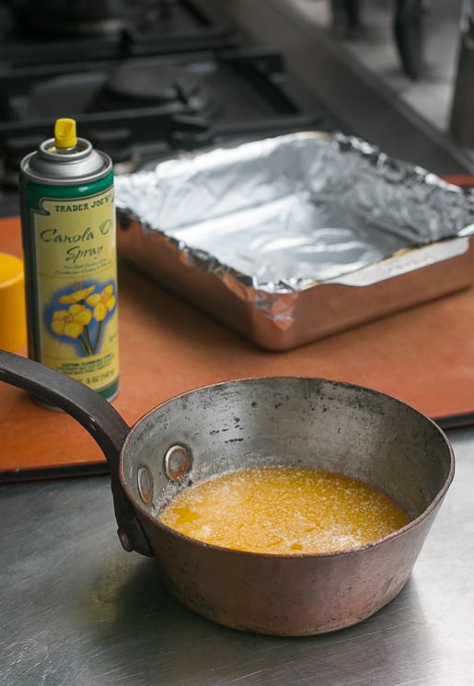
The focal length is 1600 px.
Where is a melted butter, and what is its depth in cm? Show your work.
Position in the image: (284, 511)
Edge pixels: (165, 509), (406, 515)
Size in pixels = sqrt((406 - 165)^2 + (515 - 509)^2) = 241 px
Real size ≈ 14.0 cm
Distance from the camera = focal length * real size / size in pixels = 1600 * 14.0 / 241 = 92.9 cm
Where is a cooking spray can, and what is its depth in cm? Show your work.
Position in the image: (70, 260)
Edge pixels: (59, 119), (86, 384)
Size in pixels = sqrt((86 - 59)^2 + (384 - 119)^2) = 266 px
Real size ≈ 17.0 cm
Distance from the camera = focal length * real size / size in pixels = 1600 * 17.0 / 266 = 102.3 cm
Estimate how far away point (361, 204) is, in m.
1.314
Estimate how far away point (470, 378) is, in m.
1.112
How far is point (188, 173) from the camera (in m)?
1.311
